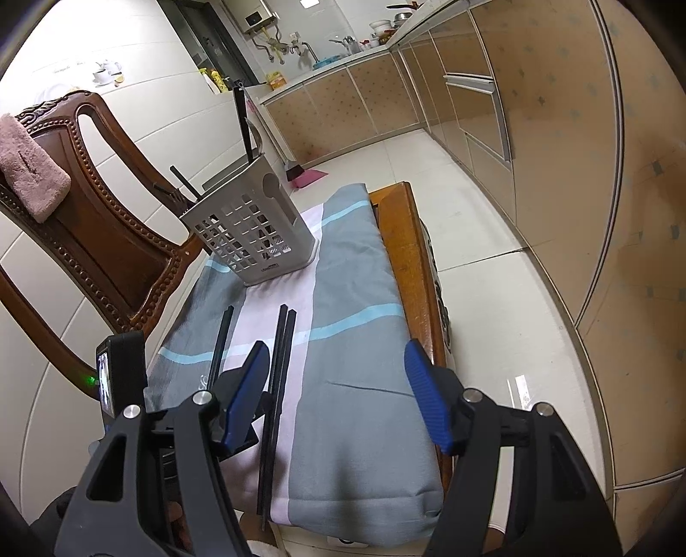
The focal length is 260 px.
depth at point 332,365: 22 centimeters
camera range to point 423,363: 10 centimeters
direct distance point 203,94–point 423,363: 176 centimeters
point 156,185 camera range: 41 centimeters
farther from lens, point 255,228 or point 203,94: Point 203,94
point 424,209 depth from viewpoint: 109 centimeters
Distance (point 156,185, point 194,175): 76 centimeters
point 255,228 ↔ point 332,365 distance: 20 centimeters
